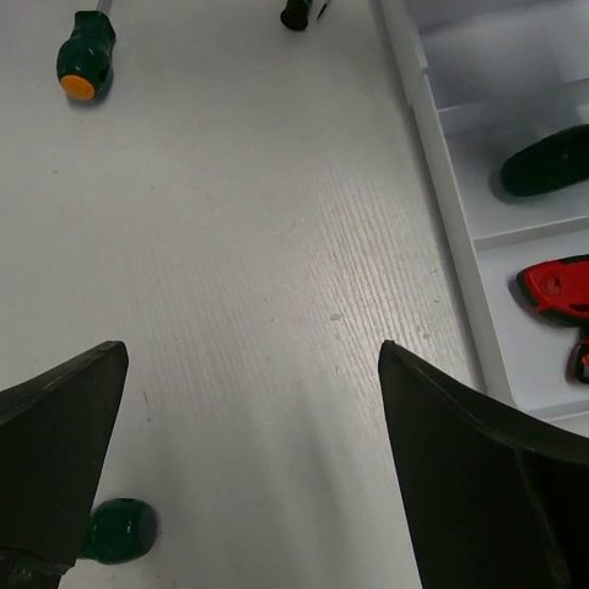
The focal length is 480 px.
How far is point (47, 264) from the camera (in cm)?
32.5
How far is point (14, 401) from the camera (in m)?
0.09
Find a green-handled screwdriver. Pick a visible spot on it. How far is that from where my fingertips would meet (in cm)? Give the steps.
Where the fingertips would meet: pixel (251, 355), depth: about 14.9 cm
Green-handled screwdriver: pixel (84, 64), depth: about 31.7 cm
Ahead = object depth - fingertip depth = 31.7 - 14.9 = 16.8 cm
Right of the fingertips: about -11.8 cm
Down from the fingertips: about -17.5 cm
Distance = sqrt(ahead^2 + right^2 + down^2) = sqrt(16.8^2 + (-11.8)^2 + (-17.5)^2) = 27.0 cm
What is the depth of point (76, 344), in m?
0.31
